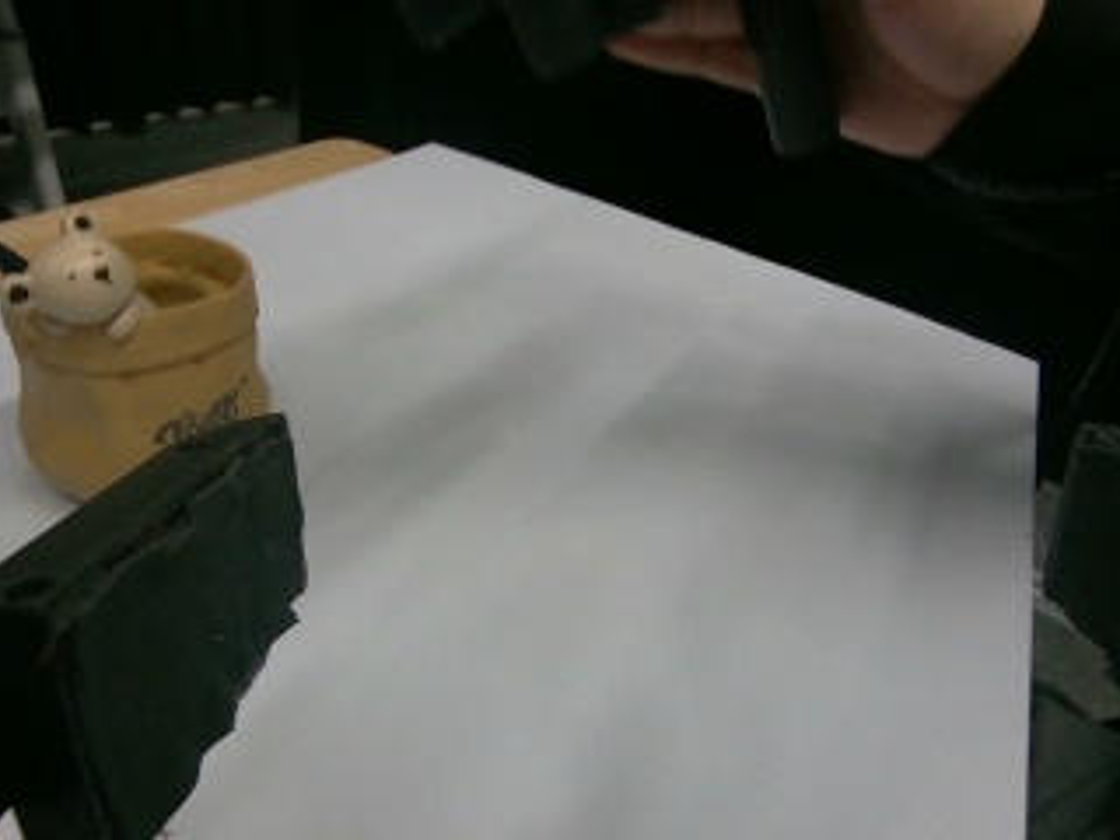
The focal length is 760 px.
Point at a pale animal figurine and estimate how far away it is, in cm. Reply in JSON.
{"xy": [75, 288], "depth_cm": 21.6}
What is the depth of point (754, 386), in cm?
41.9
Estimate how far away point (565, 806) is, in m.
0.215
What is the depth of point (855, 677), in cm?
27.1
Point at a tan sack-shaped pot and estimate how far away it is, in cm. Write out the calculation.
Position in the image: (131, 386)
Opposite edges: (18, 409), (254, 295)
Size in the image = sqrt((254 - 18)**2 + (409 - 295)**2) = 262 px
Actual size ~ 8.7 cm
Distance from the camera = focal length * actual size / size in the image = 760 * 8.7 / 262 = 25.2 cm
